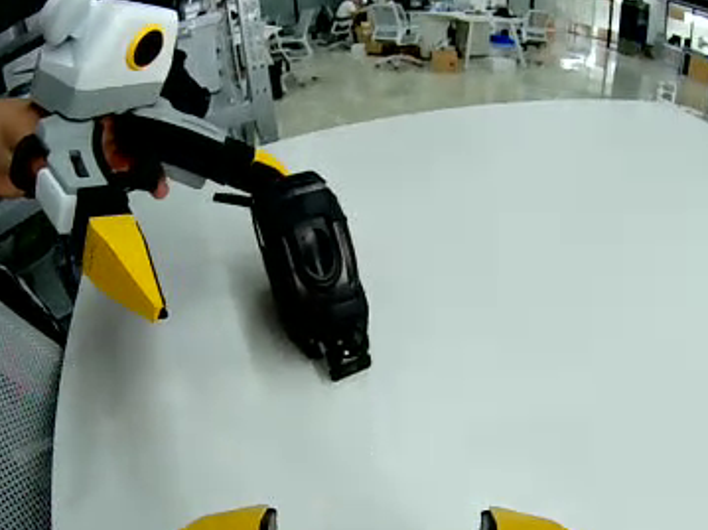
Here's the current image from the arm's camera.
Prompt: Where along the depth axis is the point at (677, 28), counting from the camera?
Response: approx. 372.4 cm

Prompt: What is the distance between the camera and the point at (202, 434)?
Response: approx. 19.2 cm

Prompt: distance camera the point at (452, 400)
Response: approx. 19.2 cm

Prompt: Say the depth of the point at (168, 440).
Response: approx. 19.0 cm

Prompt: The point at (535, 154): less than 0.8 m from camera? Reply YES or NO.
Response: YES

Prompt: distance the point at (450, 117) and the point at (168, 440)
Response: approx. 56.5 cm

